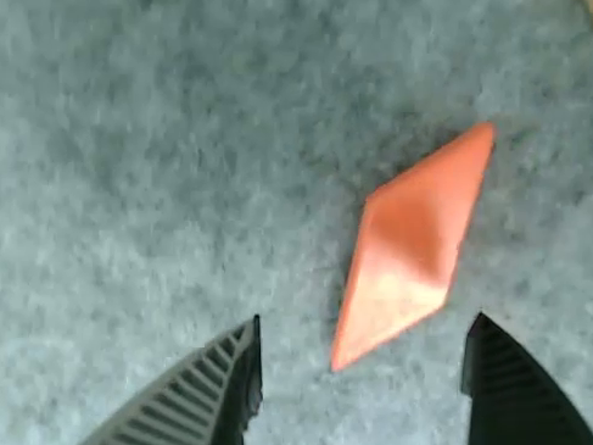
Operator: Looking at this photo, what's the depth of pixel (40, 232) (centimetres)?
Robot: 16.6 cm
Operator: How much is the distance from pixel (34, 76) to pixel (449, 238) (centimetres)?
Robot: 12.1 cm
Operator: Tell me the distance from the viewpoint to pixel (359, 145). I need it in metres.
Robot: 0.154 m
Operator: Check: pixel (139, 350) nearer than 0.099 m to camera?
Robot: no
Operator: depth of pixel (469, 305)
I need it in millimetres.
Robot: 167 mm
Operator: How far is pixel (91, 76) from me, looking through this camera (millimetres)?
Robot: 149 mm
